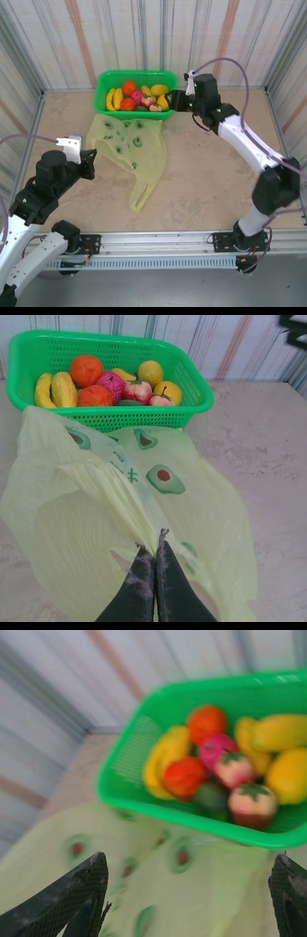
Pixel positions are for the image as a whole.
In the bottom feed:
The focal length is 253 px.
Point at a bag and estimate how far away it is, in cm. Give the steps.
Position in the image: (196, 886)
Opposite edges: (5, 856), (263, 891)
Apparent size = sqrt((263 - 5)^2 + (891 - 856)^2) = 260 px
Real size: about 32.4 cm
Depth = focal length * real size / apparent size = 253 * 32.4 / 260 = 31.5 cm
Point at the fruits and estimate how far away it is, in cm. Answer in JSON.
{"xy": [234, 761], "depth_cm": 35.0}
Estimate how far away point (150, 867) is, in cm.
33.7
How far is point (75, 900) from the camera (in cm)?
6.9
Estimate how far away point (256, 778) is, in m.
0.367
